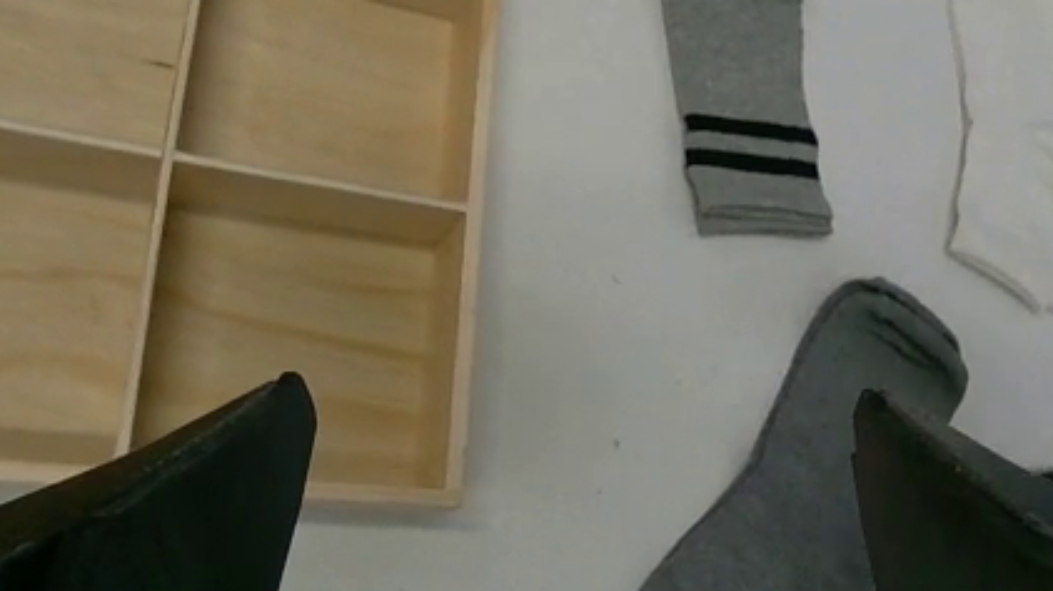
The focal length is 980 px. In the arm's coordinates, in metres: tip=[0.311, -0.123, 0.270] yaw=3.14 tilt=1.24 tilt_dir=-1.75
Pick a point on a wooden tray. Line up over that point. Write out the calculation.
Wooden tray: pixel (198, 160)
Where the gripper would land: (299, 520)
Offset right in the picture ≈ -0.054 m
Offset up in the picture ≈ 0.116 m
Picture right, in the arm's axes = (cos(yaw), sin(yaw)) = (cos(3.14), sin(3.14)) = (-1.000, 0.002)
Picture up, in the arm's axes = (-sin(yaw), cos(yaw)) = (-0.002, -1.000)
Move = offset right × picture right + offset up × picture up = -0.054 × (-1.000, 0.002) + 0.116 × (-0.002, -1.000) = (0.054, -0.116) m
New position = tip + move = (0.311, -0.123) + (0.054, -0.116) = (0.365, -0.239) m
Distance to move = √(0.054² + (-0.116)²) = 0.128 m
Already lined up (within 0.02 m)? 0.128 ≥ 0.02, so no
